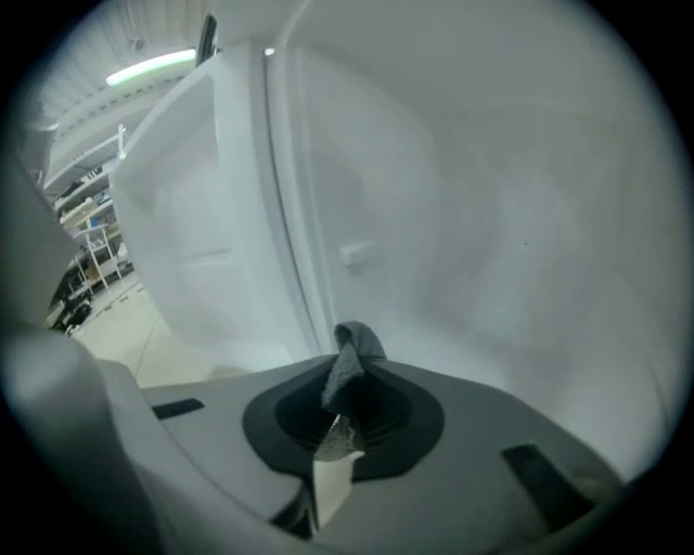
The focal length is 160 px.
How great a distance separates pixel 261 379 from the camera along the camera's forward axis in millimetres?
65

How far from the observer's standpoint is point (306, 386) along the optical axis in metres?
0.067

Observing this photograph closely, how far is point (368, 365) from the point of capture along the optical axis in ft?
0.280

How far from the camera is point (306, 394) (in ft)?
0.217

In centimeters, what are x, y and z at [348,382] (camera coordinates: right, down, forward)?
(0.0, 6.2, 8.3)

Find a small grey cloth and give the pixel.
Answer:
[352,348]

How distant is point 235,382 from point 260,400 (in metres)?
0.020

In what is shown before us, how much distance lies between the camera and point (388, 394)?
6.6 cm

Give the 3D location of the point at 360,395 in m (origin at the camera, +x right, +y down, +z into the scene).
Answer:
(0.007, 0.072, 0.083)

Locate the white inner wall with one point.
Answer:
[488,218]

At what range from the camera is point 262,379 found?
0.213 feet

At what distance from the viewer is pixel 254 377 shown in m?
0.066

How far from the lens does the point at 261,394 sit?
0.176 feet
